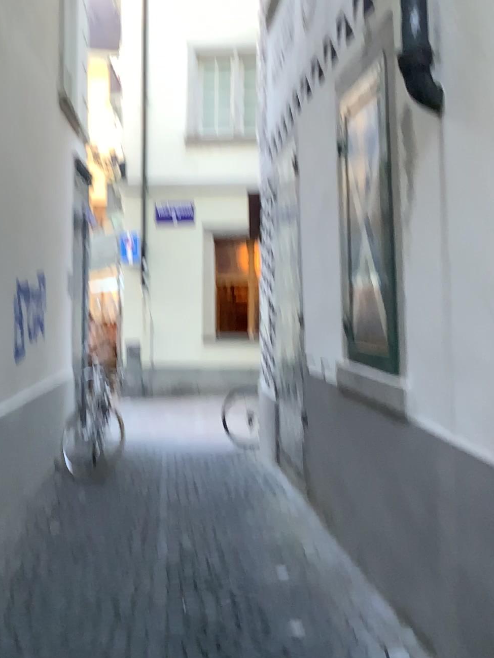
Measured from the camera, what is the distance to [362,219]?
4217 mm

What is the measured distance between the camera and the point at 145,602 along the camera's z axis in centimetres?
400

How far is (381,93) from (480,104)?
3.85 feet

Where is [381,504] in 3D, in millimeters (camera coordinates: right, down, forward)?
(644, 836, 3969)

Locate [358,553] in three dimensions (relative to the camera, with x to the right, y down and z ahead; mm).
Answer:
(594, 1194, 4429)

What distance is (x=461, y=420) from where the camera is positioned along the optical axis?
2.96m

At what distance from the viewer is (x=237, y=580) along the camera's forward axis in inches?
171

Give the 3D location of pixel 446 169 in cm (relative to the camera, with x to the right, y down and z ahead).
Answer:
(74, -59, 301)

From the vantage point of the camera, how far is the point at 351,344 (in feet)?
15.0

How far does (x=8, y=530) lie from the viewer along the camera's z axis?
4.94 metres

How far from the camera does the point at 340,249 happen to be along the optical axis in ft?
15.5

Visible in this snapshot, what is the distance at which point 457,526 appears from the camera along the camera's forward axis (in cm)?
297

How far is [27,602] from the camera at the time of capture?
12.7 feet
